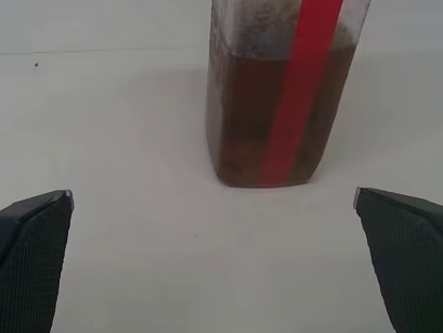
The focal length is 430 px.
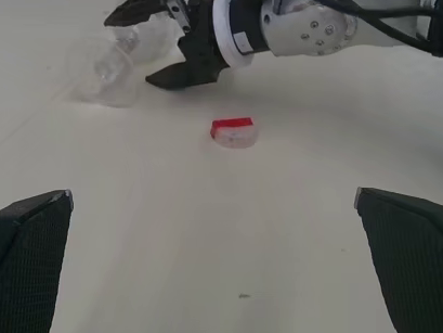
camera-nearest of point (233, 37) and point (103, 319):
point (103, 319)
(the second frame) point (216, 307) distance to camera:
0.23 m
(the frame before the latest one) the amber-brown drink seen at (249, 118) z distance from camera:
0.16 m
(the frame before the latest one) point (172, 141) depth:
0.20 m
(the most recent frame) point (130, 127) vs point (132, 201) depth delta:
0.06 m
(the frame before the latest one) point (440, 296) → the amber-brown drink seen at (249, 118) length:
0.10 m
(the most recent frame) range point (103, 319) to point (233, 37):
0.22 m
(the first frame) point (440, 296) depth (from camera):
0.07 m
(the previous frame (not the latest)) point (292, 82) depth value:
0.15 m
